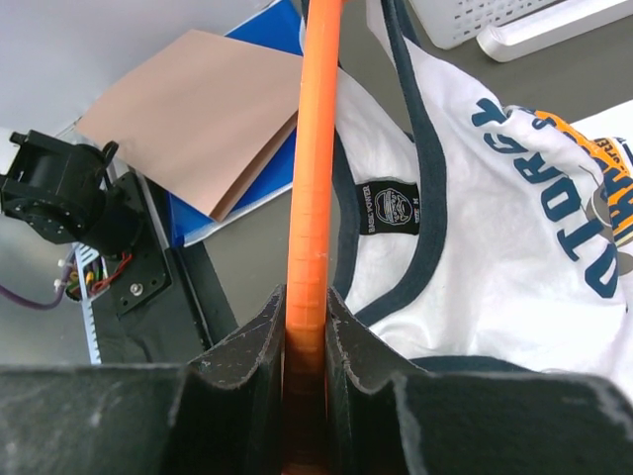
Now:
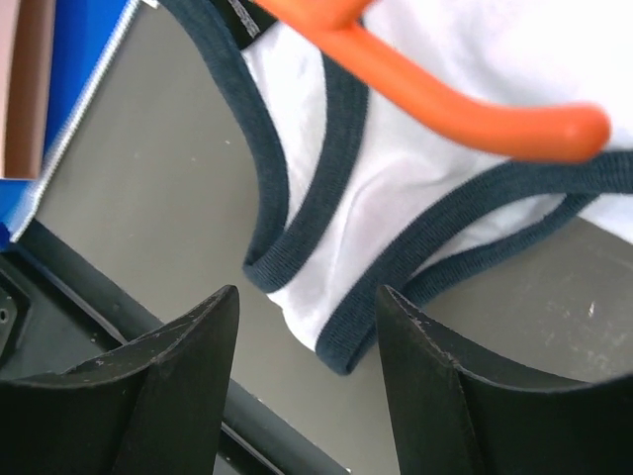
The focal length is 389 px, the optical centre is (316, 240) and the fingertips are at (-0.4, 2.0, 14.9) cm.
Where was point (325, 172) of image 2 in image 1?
[374, 308]
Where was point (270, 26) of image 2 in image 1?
[381, 232]
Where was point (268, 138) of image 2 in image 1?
[348, 271]
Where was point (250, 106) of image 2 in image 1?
[348, 255]
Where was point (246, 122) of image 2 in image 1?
[342, 259]
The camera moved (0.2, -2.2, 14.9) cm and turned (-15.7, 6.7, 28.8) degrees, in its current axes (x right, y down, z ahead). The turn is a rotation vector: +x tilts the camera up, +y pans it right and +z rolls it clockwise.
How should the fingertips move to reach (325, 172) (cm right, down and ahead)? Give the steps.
Match in image 1: (374, 308)
Lens distortion: small
Without the rotation = (374, 308) rotated by (15.7, -6.7, -28.8) degrees = (329, 180)
Disparity in y = 180 − 172 = 8 px, too small to triangulate
Depth ≈ 17.6 cm
Right of the camera = (x − centre x) × depth ÷ focal length = (325 − 316) × 17.6 ÷ 389 = 0.4 cm
Down from the camera = (y − centre y) × depth ÷ focal length = (172 − 240) × 17.6 ÷ 389 = -3.1 cm
Offset = (right, down, depth) − fingertips = (0.4, -3.1, 17.6) − (-0.4, 2.0, 14.9) = (0.8, -5.1, 2.7) cm
If I closed now, would that point be between the fingertips? no
